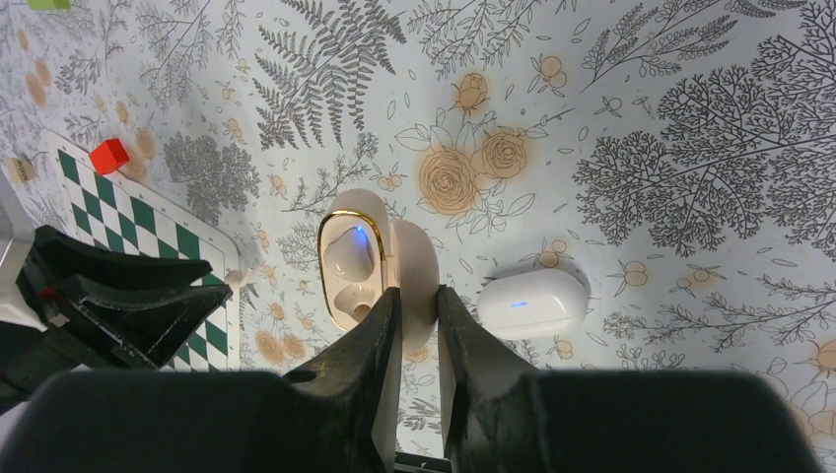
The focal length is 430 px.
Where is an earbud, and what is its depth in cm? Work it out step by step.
Position in the image: (346, 258)
Edges: (337, 240), (368, 278)
Size in the image = sqrt((368 - 337)^2 + (278 - 240)^2) = 49 px
Physical size ≈ 1.7 cm
Depth = focal length * physical size / size in the image = 430 * 1.7 / 49 = 14.9 cm
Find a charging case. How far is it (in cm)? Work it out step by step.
Position in the image: (532, 304)
Edges: (477, 311), (586, 297)
Size in the image = sqrt((586 - 477)^2 + (311 - 297)^2) = 110 px
Physical size ≈ 6.6 cm
Depth = focal length * physical size / size in the image = 430 * 6.6 / 110 = 25.8 cm
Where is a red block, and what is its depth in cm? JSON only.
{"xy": [108, 157], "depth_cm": 43.8}
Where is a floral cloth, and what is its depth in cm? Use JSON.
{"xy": [596, 137], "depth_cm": 21.5}
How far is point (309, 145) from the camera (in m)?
0.314
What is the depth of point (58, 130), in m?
0.502
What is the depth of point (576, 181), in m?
0.228
